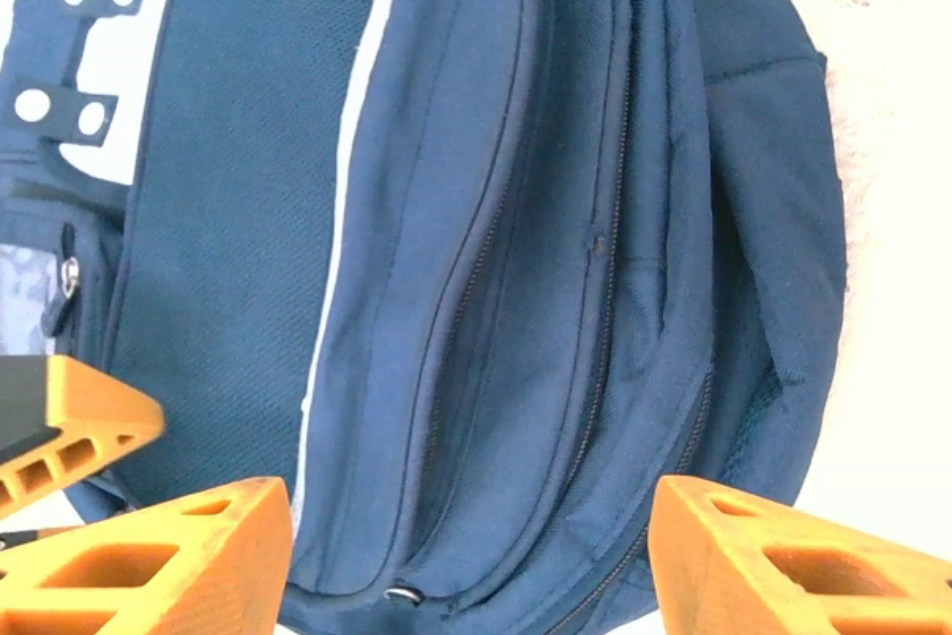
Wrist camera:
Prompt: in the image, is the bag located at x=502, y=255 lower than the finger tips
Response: No.

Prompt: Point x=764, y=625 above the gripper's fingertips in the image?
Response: No.

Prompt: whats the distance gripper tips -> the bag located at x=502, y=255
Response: 0.093 metres.

